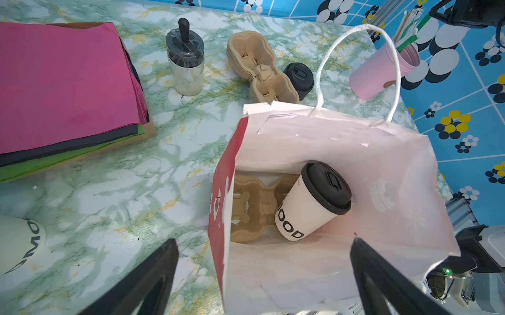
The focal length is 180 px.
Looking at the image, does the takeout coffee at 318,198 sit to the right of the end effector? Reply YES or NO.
YES

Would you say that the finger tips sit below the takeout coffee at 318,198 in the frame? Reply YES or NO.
YES

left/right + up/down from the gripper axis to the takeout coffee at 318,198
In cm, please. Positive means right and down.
(7.9, 8.4)

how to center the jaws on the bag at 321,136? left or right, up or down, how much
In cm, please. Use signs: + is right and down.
(7.0, -0.5)

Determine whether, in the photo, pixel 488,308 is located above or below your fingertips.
below

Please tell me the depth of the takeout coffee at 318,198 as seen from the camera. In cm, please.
24.6

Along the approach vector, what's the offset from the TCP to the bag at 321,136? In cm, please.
12.5

